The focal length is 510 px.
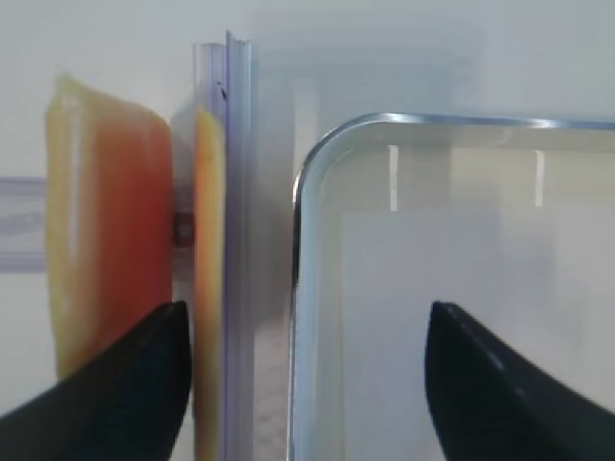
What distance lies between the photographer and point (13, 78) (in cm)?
17.7

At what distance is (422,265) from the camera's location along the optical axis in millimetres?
201

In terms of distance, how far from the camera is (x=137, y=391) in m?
0.088

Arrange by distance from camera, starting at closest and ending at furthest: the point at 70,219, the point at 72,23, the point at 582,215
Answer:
the point at 70,219 → the point at 72,23 → the point at 582,215

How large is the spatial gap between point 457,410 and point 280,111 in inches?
4.73

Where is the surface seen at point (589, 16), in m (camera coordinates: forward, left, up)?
(0.182, -0.102, 0.078)

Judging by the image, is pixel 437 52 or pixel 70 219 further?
pixel 437 52

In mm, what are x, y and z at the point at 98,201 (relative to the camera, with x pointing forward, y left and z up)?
(101, 41, 6)

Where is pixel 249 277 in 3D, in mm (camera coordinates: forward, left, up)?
(196, 22, -18)

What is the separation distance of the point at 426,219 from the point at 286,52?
0.269 ft

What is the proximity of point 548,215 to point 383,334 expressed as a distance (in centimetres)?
7.9

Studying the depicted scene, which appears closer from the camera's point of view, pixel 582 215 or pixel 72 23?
pixel 72 23

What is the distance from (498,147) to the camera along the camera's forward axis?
192 millimetres

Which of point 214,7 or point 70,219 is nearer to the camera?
point 70,219

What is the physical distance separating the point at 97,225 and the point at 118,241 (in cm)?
1.3

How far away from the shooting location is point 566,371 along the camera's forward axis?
0.212 m

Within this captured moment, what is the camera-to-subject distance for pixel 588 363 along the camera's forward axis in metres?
0.212

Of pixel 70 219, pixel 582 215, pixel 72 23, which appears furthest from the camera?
pixel 582 215

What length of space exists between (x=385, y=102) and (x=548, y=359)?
124 millimetres

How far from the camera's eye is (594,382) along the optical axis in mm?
214

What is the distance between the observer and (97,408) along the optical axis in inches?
2.97

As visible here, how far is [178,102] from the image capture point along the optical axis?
181 mm

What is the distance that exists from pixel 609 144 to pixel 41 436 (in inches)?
7.88
